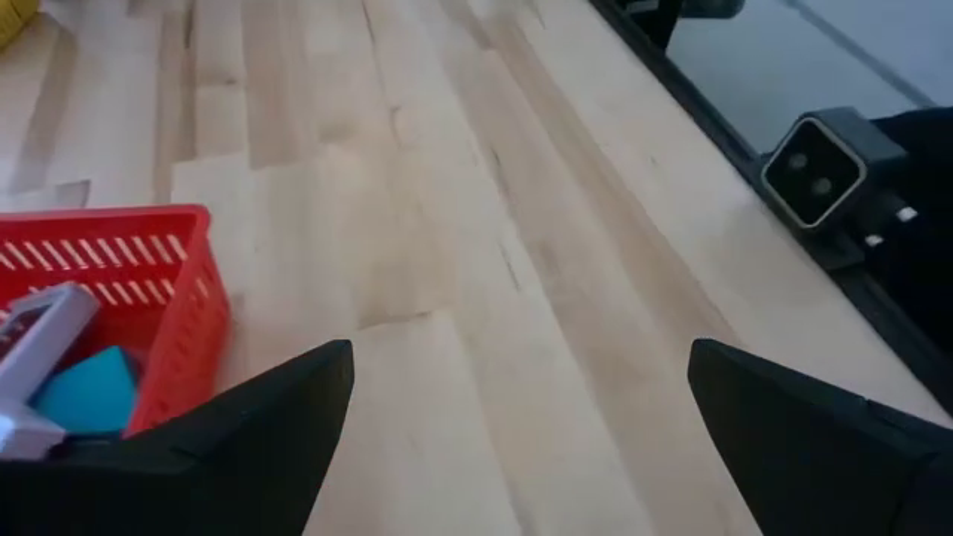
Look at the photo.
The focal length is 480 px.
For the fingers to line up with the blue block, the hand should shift 16 centimeters to the left.
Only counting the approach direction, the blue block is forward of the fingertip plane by 6 centimeters.
